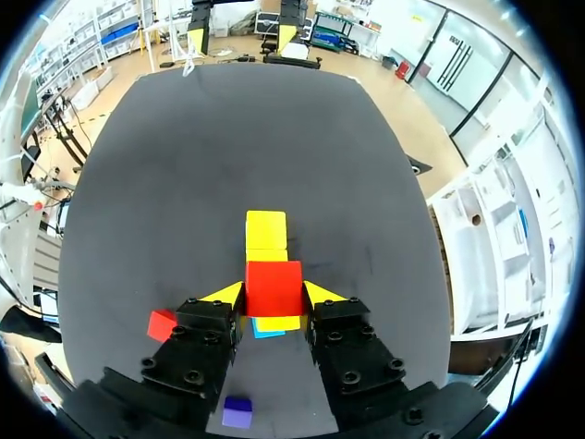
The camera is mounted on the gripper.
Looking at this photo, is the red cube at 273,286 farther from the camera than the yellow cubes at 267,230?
No
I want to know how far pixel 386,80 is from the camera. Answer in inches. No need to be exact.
98
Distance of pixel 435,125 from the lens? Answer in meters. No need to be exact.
2.26
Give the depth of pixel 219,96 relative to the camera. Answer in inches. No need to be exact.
13
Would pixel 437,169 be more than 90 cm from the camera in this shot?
Yes
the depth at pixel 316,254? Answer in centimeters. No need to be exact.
24
